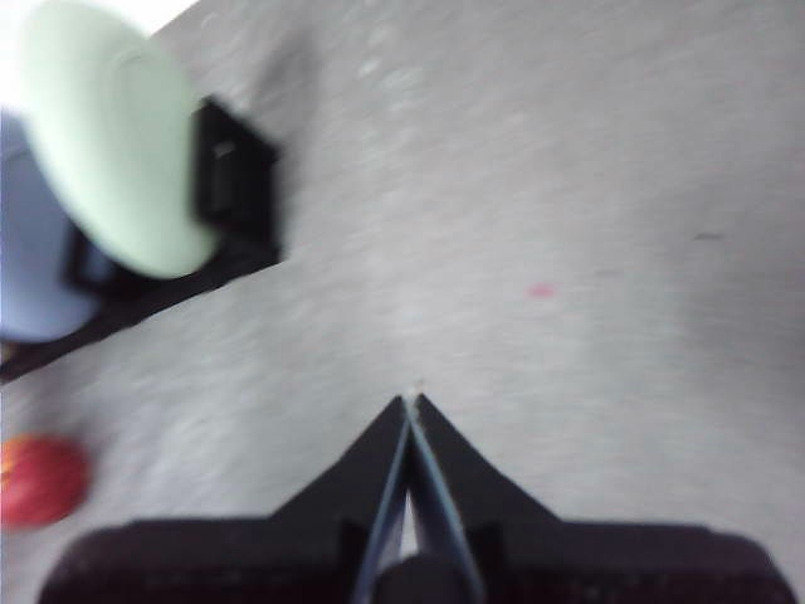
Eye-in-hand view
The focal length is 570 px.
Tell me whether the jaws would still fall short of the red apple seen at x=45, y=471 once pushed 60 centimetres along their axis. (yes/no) no
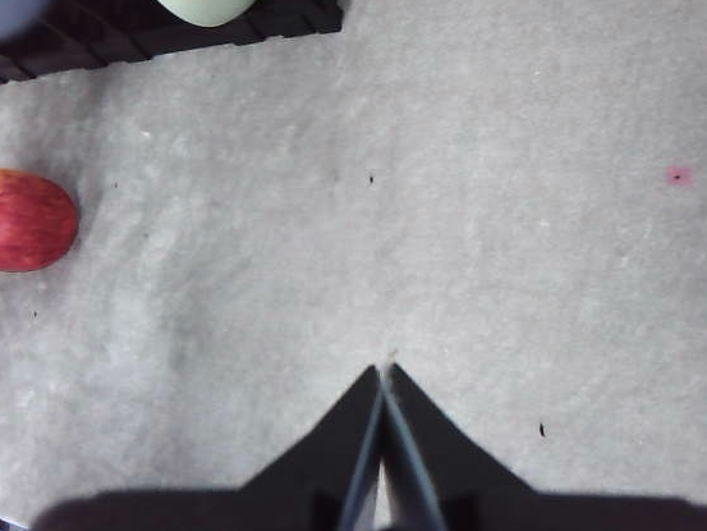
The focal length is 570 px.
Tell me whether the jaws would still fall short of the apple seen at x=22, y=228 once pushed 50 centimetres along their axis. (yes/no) no
